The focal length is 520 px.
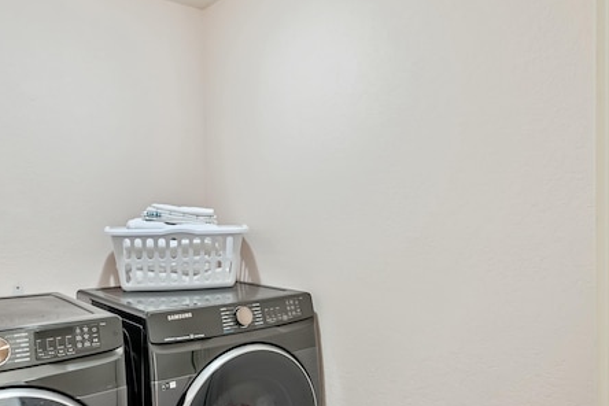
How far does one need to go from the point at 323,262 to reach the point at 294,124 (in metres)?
0.54

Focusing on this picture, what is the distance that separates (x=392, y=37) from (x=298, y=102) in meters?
0.46

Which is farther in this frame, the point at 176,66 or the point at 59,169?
the point at 176,66

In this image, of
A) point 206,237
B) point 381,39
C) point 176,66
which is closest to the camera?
point 381,39

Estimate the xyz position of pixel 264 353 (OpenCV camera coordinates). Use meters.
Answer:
(-0.14, 0.50, 1.69)

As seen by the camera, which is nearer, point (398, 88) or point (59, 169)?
point (398, 88)

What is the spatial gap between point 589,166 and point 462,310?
1.62 feet

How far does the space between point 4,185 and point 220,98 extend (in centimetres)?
99

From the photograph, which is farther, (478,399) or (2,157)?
(2,157)

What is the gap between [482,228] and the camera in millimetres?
1419

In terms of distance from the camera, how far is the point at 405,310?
160 centimetres

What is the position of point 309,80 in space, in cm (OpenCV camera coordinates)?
(1, -45, 193)

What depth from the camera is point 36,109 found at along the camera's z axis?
198cm

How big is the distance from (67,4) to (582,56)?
1868 mm

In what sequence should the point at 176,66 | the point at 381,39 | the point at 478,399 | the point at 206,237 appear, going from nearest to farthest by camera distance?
the point at 478,399 < the point at 381,39 < the point at 206,237 < the point at 176,66

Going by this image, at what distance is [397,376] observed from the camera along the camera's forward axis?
1.63 m

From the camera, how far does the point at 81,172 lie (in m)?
2.09

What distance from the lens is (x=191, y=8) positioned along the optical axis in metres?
2.47

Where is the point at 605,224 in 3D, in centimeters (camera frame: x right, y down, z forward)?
(38, 3, 69)

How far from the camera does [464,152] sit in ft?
4.81

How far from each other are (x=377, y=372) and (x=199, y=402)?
583 millimetres

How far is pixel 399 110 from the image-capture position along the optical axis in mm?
1624

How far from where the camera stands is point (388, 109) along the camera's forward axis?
1.66 m
